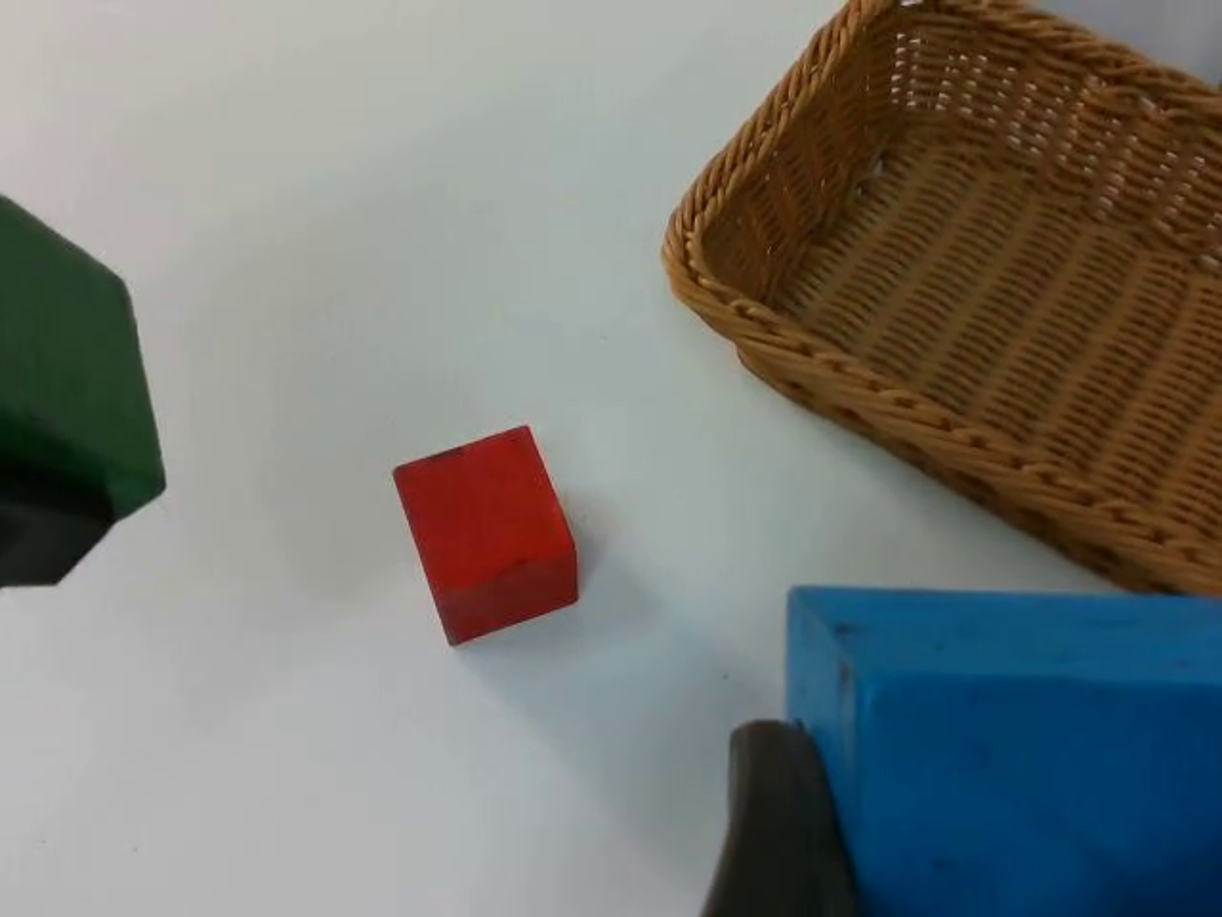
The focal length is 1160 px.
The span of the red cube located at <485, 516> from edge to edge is 1.9 inches.
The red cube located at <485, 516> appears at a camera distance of 14.8 inches.
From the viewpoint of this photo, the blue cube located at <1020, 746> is 3.6 inches away.
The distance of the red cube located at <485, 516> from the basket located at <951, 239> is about 9.1 inches.
